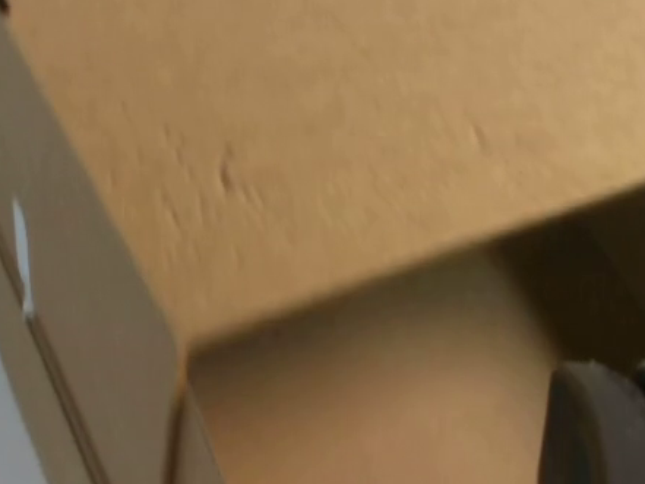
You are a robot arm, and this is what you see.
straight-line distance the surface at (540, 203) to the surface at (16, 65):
17.9 cm
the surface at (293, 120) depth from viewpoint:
29.1 cm
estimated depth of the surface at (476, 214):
27.8 cm
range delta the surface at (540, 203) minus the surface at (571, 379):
17.6 cm
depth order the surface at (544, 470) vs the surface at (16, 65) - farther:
the surface at (16, 65)
